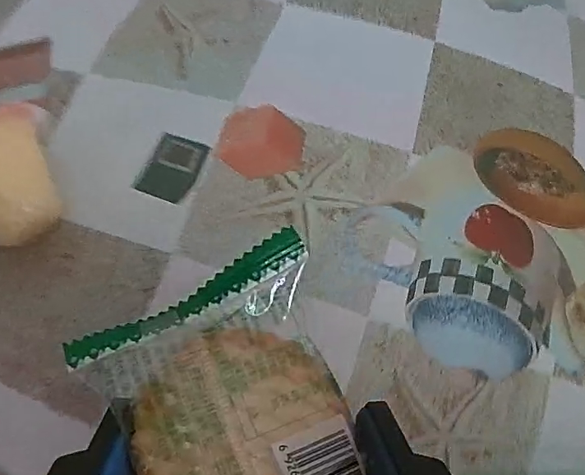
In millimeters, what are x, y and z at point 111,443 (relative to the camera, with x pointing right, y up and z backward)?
(-35, -40, -88)

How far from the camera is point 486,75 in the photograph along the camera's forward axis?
0.628 ft

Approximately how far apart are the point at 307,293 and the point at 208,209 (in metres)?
0.043

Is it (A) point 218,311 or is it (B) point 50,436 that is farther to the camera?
(B) point 50,436

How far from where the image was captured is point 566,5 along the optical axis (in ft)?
0.706

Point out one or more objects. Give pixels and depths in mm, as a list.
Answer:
- wrapped cracker [235, 442]: 96 mm

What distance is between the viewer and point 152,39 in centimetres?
19.6

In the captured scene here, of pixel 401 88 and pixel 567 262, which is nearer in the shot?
pixel 567 262

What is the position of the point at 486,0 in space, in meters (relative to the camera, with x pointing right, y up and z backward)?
(0.095, 0.114, -0.212)

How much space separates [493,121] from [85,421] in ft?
0.590

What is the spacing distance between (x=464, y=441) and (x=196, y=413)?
86 millimetres

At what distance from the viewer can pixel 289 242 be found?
12.2cm

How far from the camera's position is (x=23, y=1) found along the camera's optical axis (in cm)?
21.1

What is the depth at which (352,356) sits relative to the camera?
0.147 metres

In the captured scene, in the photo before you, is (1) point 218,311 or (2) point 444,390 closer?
(1) point 218,311

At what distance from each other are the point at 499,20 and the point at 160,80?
154mm

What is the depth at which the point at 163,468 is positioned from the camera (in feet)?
0.305

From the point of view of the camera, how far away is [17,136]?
0.143m
